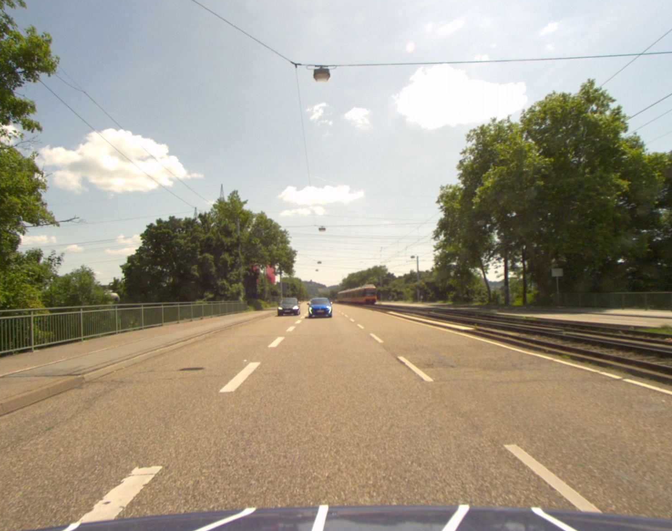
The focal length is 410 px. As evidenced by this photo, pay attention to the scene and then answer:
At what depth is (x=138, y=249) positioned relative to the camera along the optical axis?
45.0 meters

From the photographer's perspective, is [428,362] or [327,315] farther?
[327,315]

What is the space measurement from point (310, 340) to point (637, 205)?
40448 mm

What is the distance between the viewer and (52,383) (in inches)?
301

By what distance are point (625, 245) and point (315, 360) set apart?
34.1m

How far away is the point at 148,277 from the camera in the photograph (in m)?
44.5

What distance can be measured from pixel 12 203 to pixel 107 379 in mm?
10105

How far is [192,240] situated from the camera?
44.4 meters

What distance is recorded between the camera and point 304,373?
868cm

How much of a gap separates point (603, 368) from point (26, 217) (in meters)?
19.4

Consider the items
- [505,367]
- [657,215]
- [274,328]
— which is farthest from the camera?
[657,215]

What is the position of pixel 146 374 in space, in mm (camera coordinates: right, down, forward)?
(-4309, 2481, 9089)

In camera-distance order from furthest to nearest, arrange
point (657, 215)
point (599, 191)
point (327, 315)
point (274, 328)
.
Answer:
point (657, 215) → point (599, 191) → point (327, 315) → point (274, 328)

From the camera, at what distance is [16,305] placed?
14.5 meters

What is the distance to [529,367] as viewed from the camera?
30.1ft

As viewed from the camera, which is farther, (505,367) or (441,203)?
(441,203)

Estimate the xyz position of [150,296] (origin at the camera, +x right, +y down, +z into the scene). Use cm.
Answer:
(-1996, 345, 4341)

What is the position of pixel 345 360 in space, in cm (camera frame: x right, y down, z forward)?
(20, 246, 1046)

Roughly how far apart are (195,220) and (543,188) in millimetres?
34749

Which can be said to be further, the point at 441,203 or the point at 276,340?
the point at 441,203

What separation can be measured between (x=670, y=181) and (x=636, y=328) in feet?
101

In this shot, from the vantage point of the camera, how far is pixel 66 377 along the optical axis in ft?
26.9

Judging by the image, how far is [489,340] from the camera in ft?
43.0
